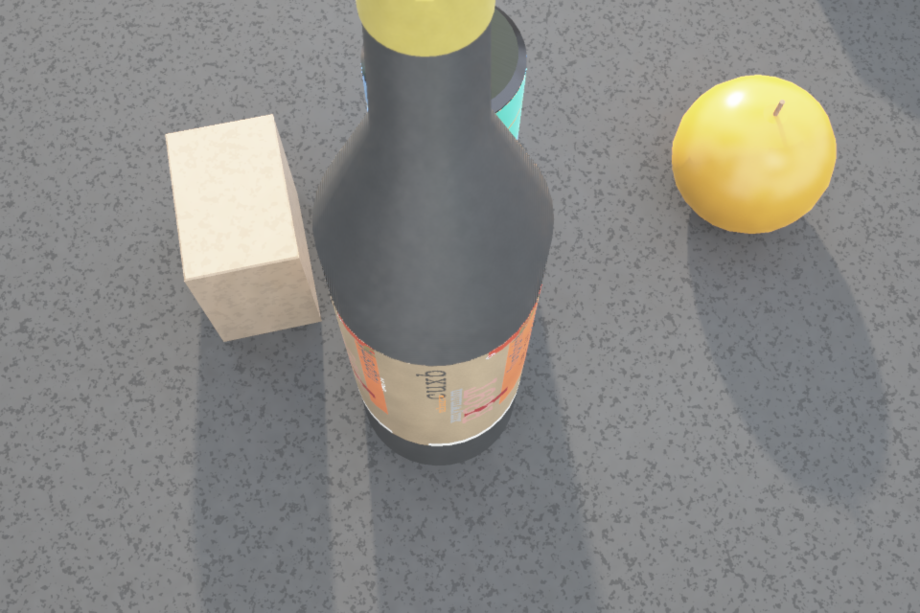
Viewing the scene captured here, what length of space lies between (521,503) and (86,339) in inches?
9.24

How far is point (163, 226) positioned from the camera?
49.5 cm

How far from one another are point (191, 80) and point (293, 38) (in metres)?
0.064

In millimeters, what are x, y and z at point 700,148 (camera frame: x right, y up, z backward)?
(117, 77, -450)

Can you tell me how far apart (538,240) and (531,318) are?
5.5 centimetres

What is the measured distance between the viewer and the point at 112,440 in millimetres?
450

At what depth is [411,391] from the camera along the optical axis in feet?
1.108

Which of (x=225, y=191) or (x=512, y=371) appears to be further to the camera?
(x=225, y=191)

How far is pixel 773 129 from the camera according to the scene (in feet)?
1.431

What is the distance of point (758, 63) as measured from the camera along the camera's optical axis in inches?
21.26

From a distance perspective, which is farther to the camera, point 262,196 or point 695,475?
point 695,475

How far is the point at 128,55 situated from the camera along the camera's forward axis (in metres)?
0.537

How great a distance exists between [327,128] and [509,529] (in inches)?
9.55

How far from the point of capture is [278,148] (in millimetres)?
425

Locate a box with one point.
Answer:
(241,228)

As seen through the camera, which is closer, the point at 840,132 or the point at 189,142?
the point at 189,142

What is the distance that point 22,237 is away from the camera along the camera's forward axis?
49.2 centimetres

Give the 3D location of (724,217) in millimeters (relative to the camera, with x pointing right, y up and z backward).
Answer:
(132, 44, -460)
